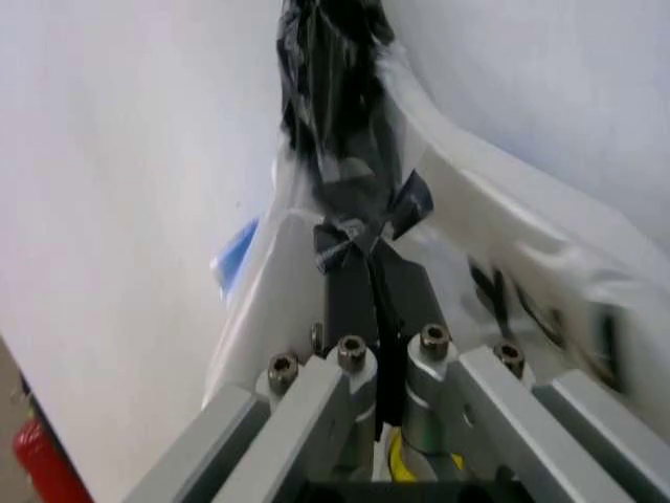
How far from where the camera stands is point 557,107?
0.176m

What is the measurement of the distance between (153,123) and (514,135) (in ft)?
0.946

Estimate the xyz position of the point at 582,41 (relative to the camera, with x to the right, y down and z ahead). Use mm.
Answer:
(124, -79, 164)

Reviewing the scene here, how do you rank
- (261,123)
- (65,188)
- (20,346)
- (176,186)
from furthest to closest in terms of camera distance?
1. (20,346)
2. (65,188)
3. (176,186)
4. (261,123)

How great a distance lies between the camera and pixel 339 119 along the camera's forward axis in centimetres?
16.0

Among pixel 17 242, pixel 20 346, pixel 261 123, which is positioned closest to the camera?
pixel 261 123

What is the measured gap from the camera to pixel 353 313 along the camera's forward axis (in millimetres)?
105

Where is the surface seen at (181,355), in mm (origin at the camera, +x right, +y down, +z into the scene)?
(-172, 88, 391)

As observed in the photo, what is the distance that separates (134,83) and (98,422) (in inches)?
18.23

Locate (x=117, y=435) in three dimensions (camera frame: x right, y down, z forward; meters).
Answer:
(-0.340, 0.217, 0.538)

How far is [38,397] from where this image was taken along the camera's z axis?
0.648 m

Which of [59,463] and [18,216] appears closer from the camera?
[18,216]

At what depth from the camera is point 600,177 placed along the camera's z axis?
17.4cm

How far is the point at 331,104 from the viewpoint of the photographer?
157 millimetres

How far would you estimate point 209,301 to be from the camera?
342 millimetres

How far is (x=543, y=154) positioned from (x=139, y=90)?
0.315 meters

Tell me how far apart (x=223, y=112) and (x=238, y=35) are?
4.6cm

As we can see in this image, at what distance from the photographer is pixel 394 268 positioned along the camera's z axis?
12.3cm

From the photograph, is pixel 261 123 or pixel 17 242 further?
pixel 17 242

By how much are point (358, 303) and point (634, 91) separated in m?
0.164

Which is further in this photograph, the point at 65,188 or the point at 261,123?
the point at 65,188

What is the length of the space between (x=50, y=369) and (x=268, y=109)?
59.1 centimetres

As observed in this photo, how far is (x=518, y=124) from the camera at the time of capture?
0.184 m
